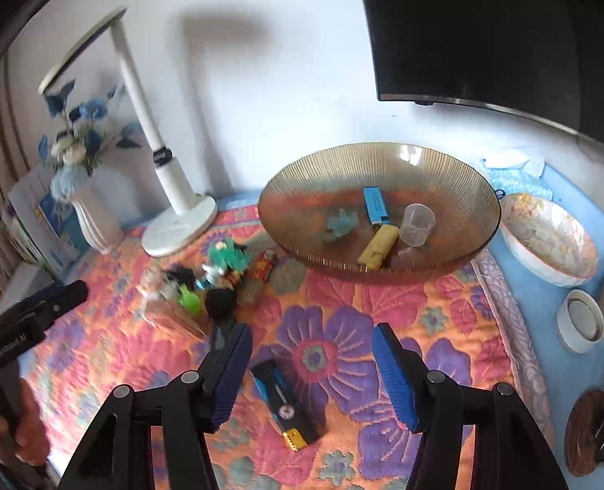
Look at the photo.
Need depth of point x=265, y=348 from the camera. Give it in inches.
about 8.2 inches
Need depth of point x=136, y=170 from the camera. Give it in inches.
about 18.2 inches
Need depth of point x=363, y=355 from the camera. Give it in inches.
about 7.3 inches
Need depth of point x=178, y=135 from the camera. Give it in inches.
about 16.3 inches
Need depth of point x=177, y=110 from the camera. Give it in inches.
about 15.0 inches
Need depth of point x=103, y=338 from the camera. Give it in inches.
about 9.8 inches
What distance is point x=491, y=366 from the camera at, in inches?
about 5.6 inches
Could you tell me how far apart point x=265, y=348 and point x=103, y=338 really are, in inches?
about 10.1 inches
